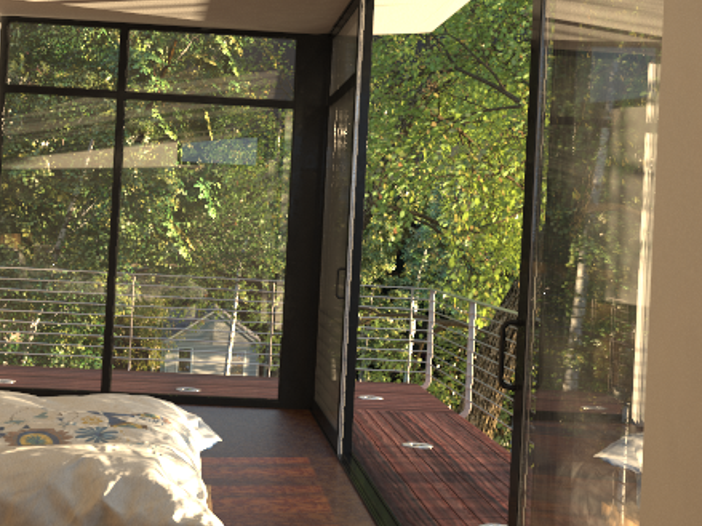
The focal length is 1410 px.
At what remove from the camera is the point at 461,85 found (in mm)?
14707

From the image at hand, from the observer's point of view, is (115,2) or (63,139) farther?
(63,139)

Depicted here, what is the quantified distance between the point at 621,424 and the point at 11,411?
220 cm

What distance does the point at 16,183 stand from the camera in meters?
9.15

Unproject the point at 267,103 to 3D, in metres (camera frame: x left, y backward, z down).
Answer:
(0.55, -9.30, -1.06)

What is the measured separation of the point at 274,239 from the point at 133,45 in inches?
62.0

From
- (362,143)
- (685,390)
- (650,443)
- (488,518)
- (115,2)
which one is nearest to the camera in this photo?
(685,390)

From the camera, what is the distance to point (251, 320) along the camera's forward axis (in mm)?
9336

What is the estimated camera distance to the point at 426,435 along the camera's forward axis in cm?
844

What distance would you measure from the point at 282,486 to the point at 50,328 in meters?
3.18

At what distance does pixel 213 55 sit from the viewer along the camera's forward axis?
365 inches

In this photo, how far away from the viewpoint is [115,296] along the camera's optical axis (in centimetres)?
924

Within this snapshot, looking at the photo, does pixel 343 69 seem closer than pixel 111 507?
No

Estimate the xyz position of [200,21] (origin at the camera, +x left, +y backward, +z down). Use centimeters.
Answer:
(89, -825, -142)

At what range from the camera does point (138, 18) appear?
8310 millimetres

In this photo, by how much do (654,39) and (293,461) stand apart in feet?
16.5

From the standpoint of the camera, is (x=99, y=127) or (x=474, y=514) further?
(x=99, y=127)

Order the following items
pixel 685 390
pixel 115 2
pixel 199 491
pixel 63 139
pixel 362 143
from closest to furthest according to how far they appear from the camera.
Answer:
pixel 685 390 → pixel 199 491 → pixel 115 2 → pixel 362 143 → pixel 63 139

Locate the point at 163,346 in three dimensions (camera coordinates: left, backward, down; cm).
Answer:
(123, -928, 55)

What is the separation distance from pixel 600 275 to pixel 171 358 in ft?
22.0

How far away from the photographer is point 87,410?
4.50 metres

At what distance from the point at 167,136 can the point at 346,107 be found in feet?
5.66

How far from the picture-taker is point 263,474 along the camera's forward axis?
6.86 metres
